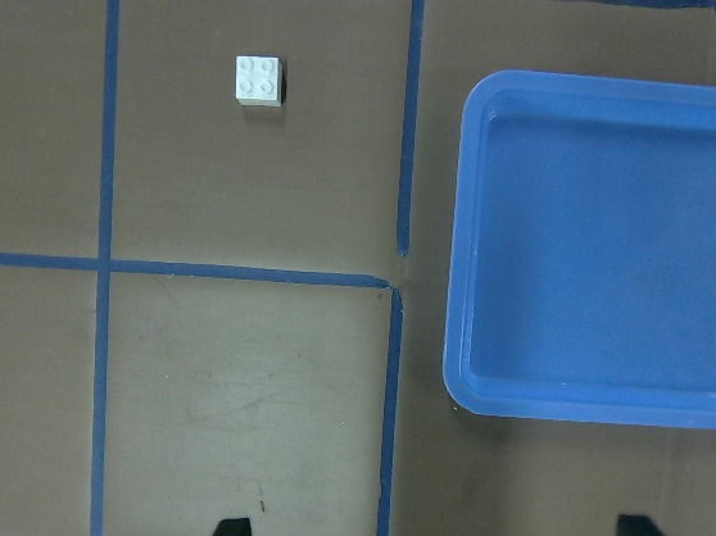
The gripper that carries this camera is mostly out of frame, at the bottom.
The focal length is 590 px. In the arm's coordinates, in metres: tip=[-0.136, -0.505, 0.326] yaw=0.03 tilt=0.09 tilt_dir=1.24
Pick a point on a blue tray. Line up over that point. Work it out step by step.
Blue tray: at (625, 230)
Going straight down, the gripper lands at: (397, 367)
Error right in the picture ≈ 0.189 m
Error up in the picture ≈ 0.109 m
Picture right, in the arm's axes = (cos(yaw), sin(yaw)) = (cos(0.03), sin(0.03)) = (1.000, 0.030)
Picture up, in the arm's axes = (-sin(yaw), cos(yaw)) = (-0.030, 1.000)
Move = error right * picture right + error up * picture up = 0.189 * (1.000, 0.030) + 0.109 * (-0.030, 1.000) = (0.186, 0.115) m
Goal = tip + move = (-0.136, -0.505) + (0.186, 0.115) = (0.050, -0.390) m
Distance to move = sqrt(0.186^2 + 0.115^2) = 0.219 m
Lined up before moving (within 0.02 m)? 0.219 >= 0.02, so no
